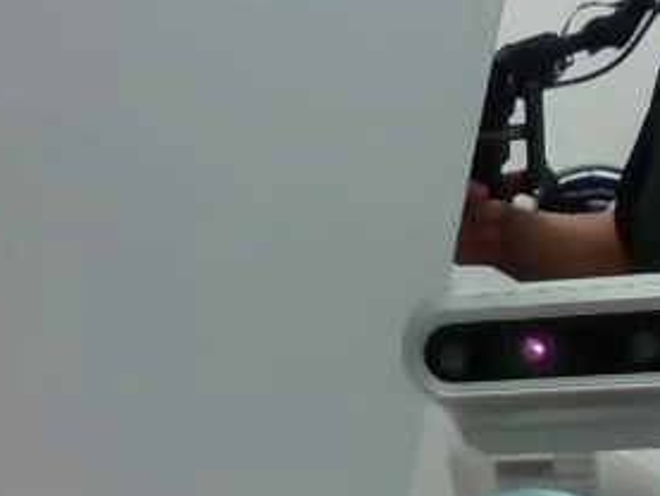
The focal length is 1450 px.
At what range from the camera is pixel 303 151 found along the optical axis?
805mm

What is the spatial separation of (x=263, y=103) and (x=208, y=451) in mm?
195

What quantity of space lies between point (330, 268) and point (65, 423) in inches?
6.63

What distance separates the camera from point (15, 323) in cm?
79.1

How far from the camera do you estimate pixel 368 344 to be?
31.70 inches

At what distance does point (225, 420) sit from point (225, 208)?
11.7cm

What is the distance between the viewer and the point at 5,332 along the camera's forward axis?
2.592ft

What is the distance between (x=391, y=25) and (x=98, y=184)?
7.33 inches

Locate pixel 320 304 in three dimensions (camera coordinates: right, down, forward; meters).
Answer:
(-0.005, 0.031, 0.803)

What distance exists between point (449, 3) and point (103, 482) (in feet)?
1.07

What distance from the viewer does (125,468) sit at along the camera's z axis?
793 mm

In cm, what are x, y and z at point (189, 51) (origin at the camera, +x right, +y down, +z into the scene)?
(-7.8, -11.0, 80.0)

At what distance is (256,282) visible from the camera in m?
0.80

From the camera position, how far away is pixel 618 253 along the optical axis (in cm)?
103.4

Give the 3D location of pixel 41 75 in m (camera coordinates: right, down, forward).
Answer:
(-0.159, -0.096, 0.794)

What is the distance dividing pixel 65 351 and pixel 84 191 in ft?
0.29

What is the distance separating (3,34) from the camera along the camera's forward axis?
31.20 inches

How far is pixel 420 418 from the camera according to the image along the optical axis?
806 mm
